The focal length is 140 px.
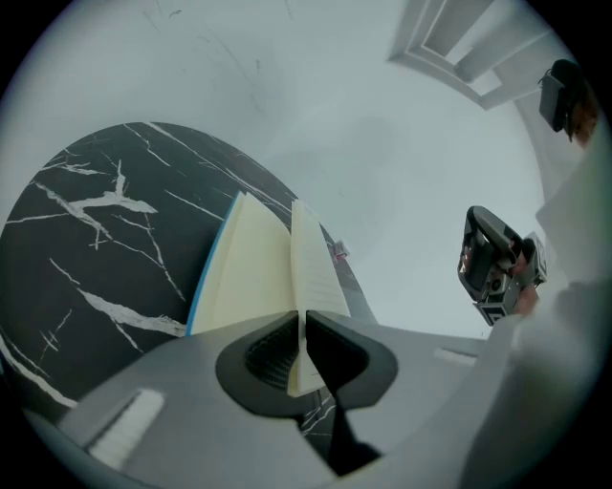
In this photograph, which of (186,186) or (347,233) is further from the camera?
(347,233)

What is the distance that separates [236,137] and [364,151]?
0.53 meters

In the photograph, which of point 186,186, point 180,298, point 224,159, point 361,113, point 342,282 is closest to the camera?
point 180,298

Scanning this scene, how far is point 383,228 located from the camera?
0.65 metres

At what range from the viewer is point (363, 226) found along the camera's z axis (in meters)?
0.66

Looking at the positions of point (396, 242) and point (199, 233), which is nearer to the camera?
point (199, 233)

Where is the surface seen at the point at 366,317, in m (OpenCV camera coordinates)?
(0.176, 0.220, 0.367)

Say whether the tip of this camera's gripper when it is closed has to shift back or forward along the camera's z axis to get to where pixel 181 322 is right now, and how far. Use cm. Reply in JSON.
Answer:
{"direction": "back", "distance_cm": 2.8}

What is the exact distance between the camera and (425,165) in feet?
1.71

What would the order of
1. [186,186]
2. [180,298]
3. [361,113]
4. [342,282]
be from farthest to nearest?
1. [361,113]
2. [342,282]
3. [186,186]
4. [180,298]

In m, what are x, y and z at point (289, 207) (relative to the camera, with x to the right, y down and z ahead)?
(-0.053, -0.111, 0.468)

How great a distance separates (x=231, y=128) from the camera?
36.6cm

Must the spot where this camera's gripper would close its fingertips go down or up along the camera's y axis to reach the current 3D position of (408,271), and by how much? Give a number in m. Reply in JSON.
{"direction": "down", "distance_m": 0.114}

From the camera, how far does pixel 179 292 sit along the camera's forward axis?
0.308ft

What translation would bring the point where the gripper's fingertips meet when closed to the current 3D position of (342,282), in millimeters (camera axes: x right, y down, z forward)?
(107, 73, 316)

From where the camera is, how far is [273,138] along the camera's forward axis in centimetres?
55.1

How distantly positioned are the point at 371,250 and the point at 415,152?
0.53m

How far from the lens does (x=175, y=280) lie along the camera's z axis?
97mm

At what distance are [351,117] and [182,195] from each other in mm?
731

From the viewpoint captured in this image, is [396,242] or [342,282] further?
[396,242]

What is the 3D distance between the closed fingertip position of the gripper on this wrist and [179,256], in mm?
133

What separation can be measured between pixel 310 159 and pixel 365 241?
47.6cm

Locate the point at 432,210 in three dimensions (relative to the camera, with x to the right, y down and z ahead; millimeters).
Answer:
(633, -153, 572)

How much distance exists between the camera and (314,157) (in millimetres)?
609

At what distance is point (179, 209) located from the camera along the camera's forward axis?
136mm

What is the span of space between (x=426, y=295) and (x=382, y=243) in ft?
1.57

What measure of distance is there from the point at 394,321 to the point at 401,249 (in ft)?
1.67
